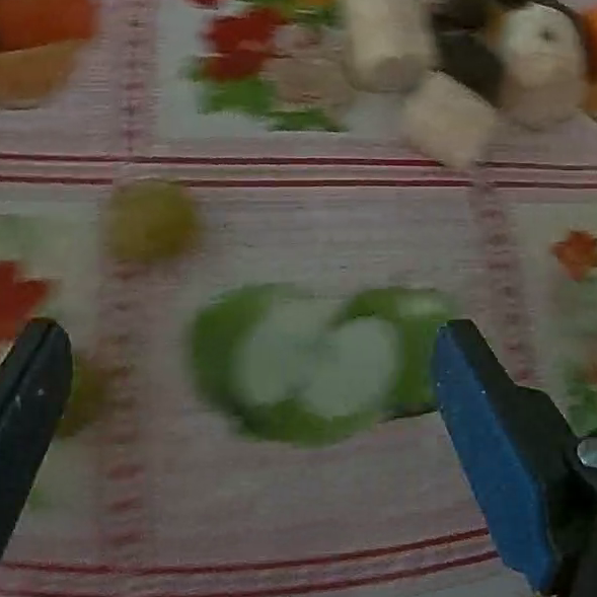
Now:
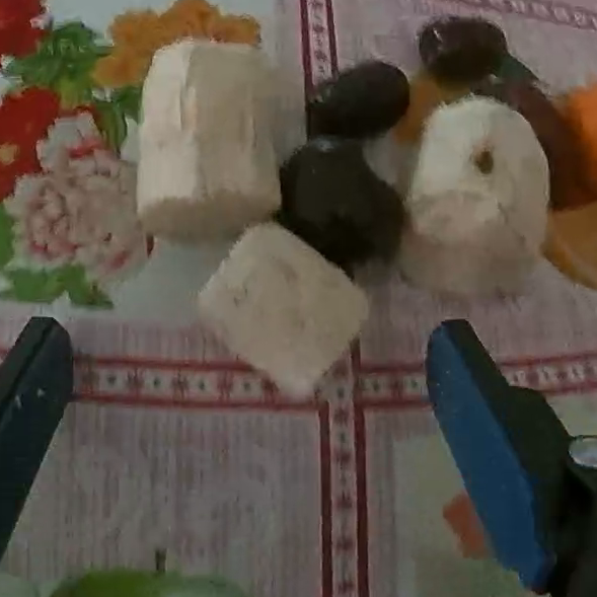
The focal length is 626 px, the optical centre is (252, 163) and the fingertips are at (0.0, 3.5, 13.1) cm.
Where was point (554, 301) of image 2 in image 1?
[590, 134]
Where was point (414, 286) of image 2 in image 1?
[509, 119]
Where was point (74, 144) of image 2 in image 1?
[297, 40]
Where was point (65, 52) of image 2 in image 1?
out of view
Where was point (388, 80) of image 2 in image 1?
out of view
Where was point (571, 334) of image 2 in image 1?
out of view
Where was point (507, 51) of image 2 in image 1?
out of view
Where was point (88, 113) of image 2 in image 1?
[299, 22]
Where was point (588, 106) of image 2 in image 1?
out of view
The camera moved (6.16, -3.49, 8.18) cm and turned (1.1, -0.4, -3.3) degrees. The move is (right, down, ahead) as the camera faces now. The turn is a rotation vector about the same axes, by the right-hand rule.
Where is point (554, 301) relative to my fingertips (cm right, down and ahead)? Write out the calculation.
Same point in image 1: (590, 134)
Lens distortion: too large to triangulate
Depth by eye ≈ 14.4 cm
Right of the camera ≈ 7.7 cm
Down from the camera ≈ 3.5 cm
From the fingertips = (right, down, depth) - fingertips = (7.7, 3.5, 14.4) - (0.0, 3.5, 13.1) = (7.7, 0.0, 1.3) cm
Is that point where the fingertips would close? no
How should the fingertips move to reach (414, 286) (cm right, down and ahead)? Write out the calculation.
Same point in image 1: (509, 119)
Lens distortion: large, but it has little effect on this depth
Without the rotation = (509, 119) rotated by (-1.1, 0.4, 3.3) degrees = (516, 146)
Parallax in y = 146 - 286 = -140 px
Pixels from centre = 146 - 163 = -17 px
Depth = (focal length · move down - pixels from centre · move ahead) / parallax = (626 · (-3.49) - (-17) · 8.18) / (-140) = (-2184.74 - (-139.06)) / (-140) = -2045.68 / (-140) = 14.6 cm
Right of the camera ≈ 3.9 cm
Down from the camera ≈ 3.0 cm
From the fingertips = (right, down, depth) - fingertips = (3.9, 3.0, 14.6) - (0.0, 3.5, 13.1) = (3.9, -0.5, 1.5) cm
Is that point where the fingertips would close? no
